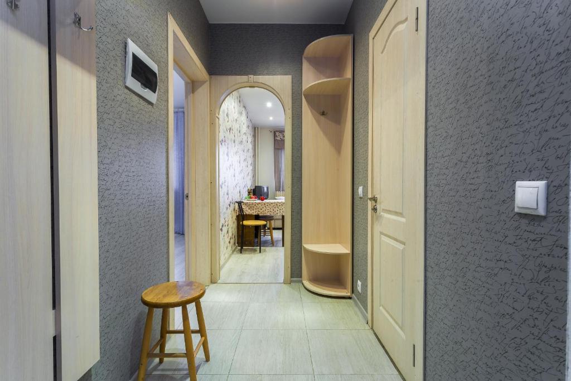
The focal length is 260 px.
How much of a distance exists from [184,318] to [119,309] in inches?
12.6

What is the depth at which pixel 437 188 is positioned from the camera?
1.17 meters

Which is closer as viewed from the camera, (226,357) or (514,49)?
(514,49)

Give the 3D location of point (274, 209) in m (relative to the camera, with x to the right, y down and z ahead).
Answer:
(-0.21, 0.35, 4.79)

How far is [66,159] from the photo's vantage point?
938mm

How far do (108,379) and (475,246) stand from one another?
5.54 ft

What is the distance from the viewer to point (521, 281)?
0.74 metres

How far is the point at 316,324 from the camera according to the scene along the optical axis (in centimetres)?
210

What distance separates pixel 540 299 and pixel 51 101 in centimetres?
159

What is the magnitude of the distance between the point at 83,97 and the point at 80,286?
727 millimetres

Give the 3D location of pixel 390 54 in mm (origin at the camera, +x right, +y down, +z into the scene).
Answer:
(667, -860, 1661)

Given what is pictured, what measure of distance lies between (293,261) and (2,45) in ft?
8.79

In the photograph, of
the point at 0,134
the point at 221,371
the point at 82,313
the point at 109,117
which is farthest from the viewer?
the point at 221,371

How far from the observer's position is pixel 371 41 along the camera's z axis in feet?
6.58

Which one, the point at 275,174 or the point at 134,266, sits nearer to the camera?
the point at 134,266

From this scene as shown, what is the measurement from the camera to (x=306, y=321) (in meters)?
2.15

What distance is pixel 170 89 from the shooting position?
1859 mm

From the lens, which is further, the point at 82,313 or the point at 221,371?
the point at 221,371

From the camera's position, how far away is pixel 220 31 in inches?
115

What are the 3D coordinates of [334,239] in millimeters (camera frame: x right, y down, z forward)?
(534, 531, 2867)

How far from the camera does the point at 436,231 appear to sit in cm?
118

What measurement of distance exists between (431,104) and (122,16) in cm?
157

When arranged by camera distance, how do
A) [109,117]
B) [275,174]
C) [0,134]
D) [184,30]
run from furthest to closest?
[275,174]
[184,30]
[109,117]
[0,134]
